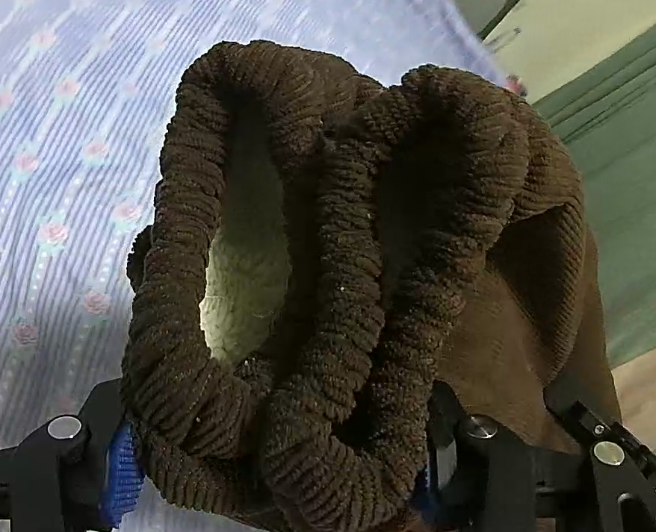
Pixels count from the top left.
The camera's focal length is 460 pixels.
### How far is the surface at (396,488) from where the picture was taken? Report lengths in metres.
0.077 metres

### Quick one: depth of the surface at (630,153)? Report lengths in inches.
61.5 inches

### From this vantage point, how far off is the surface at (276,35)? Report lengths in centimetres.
66.7 centimetres

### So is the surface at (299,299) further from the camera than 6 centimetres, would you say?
yes

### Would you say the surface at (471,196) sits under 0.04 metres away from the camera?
no

